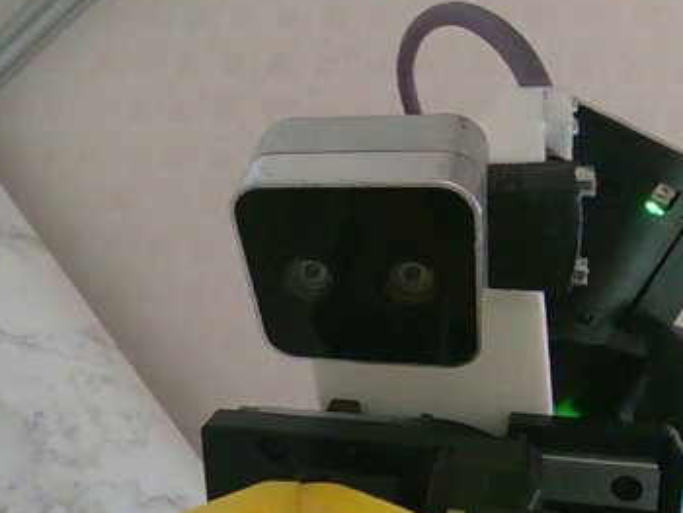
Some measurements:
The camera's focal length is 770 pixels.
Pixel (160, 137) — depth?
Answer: 81.5 cm
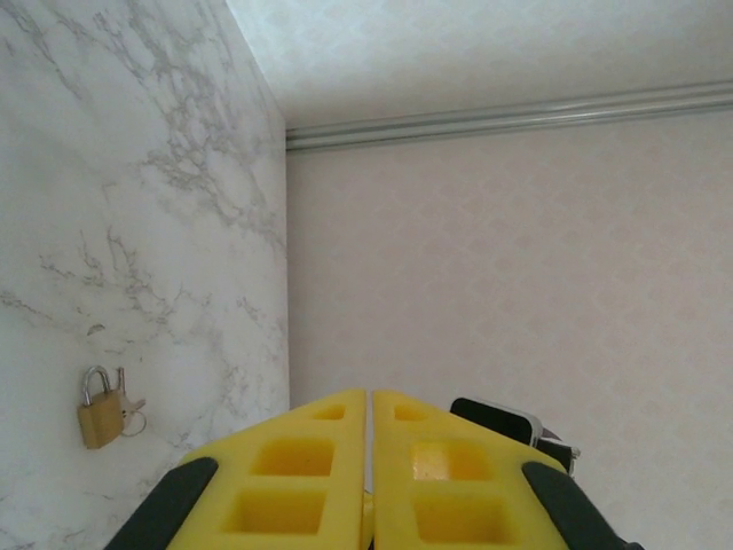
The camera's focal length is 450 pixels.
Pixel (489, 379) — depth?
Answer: 68.1 cm
